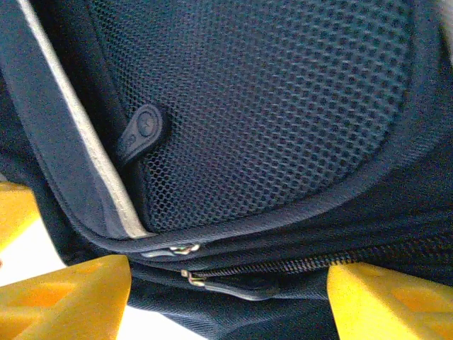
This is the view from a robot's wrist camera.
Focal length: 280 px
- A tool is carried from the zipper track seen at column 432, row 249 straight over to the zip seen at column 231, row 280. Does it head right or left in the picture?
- left
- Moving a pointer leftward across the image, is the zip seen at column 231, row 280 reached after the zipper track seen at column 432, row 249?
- yes
